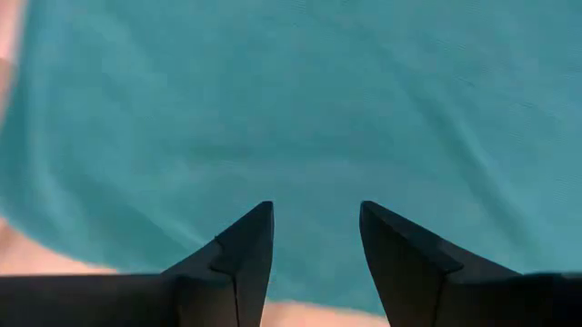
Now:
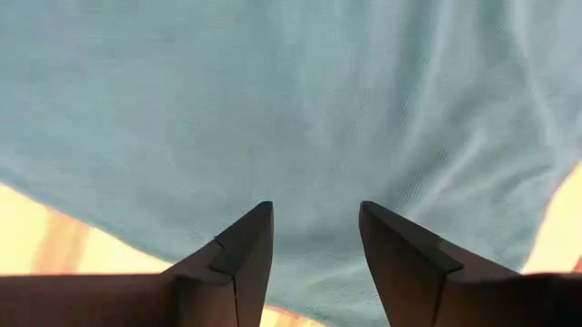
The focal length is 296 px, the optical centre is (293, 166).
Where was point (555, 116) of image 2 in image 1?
out of view
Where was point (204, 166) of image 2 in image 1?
hidden
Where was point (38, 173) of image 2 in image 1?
hidden
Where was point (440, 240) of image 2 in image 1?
on the gripper
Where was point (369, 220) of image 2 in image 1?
on the gripper
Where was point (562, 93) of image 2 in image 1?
out of view
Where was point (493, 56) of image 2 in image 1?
out of view
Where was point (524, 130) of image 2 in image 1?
out of view
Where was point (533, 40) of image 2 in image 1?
out of view
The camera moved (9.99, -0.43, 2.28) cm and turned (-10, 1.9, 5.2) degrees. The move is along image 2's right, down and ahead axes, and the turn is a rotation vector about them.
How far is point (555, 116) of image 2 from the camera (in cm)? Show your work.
In image 1: out of view, so can't triangulate
Depth ≈ 17.2 cm
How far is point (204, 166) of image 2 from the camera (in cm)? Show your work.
In image 1: hidden, so can't triangulate
Depth ≈ 15.5 cm
